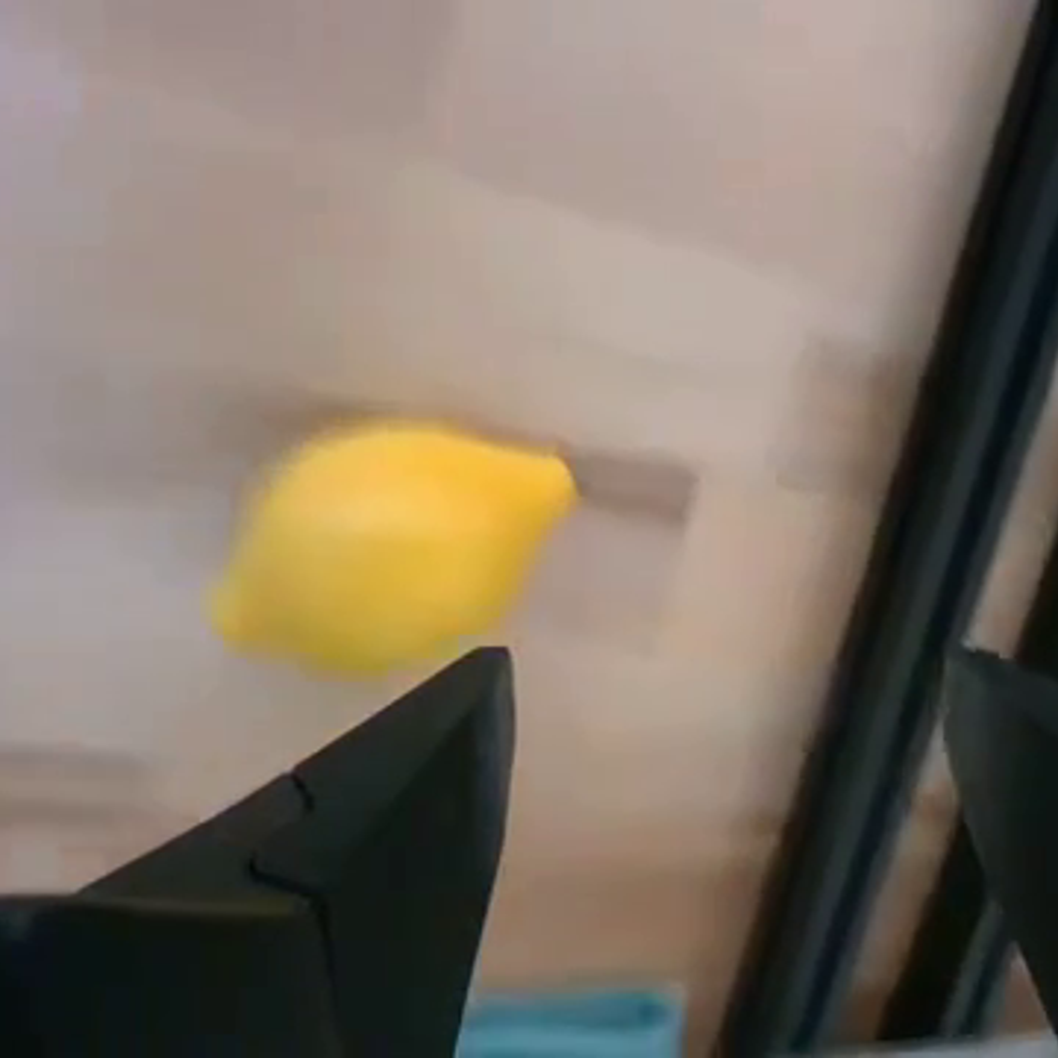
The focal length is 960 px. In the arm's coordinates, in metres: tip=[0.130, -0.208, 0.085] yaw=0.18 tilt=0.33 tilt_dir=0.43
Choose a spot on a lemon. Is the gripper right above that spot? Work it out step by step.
Lemon: pixel (383, 545)
Spot straight below the gripper: (570, 495)
Offset right in the image ≈ -0.039 m
Offset up in the image ≈ 0.003 m
Image right, in the arm's axes = (cos(yaw), sin(yaw)) = (cos(0.18), sin(0.18)) = (0.984, 0.179)
Image up, in the arm's axes = (-sin(yaw), cos(yaw)) = (-0.179, 0.984)
Move = offset right × image right + offset up × image up = -0.039 × (0.984, 0.179) + 0.003 × (-0.179, 0.984) = (-0.039, -0.004) m
Target = tip + move = (0.130, -0.208) + (-0.039, -0.004) = (0.091, -0.212) m
Distance to move = √((-0.039)² + (-0.004)²) = 0.039 m
Lined up (within 0.02 m)? 0.039 ≥ 0.02, so no
